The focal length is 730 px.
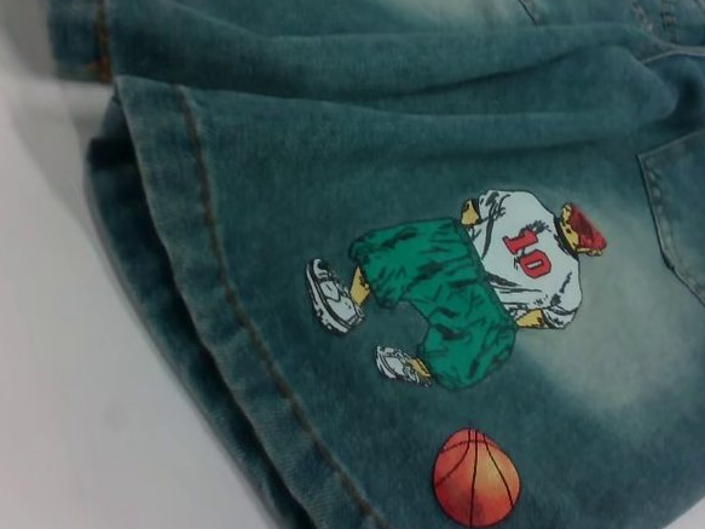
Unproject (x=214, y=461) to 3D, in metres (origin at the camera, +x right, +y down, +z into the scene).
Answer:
(-0.033, 0.047, 0.176)

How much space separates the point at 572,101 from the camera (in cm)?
31.6

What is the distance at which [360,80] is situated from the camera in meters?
0.25

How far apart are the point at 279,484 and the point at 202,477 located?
20 mm

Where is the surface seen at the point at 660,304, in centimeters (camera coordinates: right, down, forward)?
(13.4, 1.7, 32.4)

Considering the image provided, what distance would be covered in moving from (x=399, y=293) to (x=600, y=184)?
0.505 ft

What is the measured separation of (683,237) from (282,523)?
0.27 m

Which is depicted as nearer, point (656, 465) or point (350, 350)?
point (350, 350)

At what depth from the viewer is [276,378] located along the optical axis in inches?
7.57

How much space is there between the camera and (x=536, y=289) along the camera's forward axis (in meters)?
0.28

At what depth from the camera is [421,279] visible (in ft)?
0.80

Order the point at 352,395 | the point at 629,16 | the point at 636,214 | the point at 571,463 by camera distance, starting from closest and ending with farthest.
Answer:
the point at 352,395
the point at 571,463
the point at 636,214
the point at 629,16

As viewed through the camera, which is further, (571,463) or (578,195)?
(578,195)

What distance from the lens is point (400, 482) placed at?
20.0cm

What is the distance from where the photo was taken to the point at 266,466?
0.597 ft

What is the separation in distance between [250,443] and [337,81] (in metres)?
0.12

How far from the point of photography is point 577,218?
1.035ft

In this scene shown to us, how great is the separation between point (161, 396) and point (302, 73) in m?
0.11

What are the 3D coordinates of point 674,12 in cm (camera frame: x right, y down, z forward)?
(20.8, -16.3, 48.3)

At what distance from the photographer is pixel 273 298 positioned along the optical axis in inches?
7.99

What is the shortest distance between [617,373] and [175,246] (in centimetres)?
18.0

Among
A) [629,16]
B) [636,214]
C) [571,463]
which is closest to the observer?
[571,463]
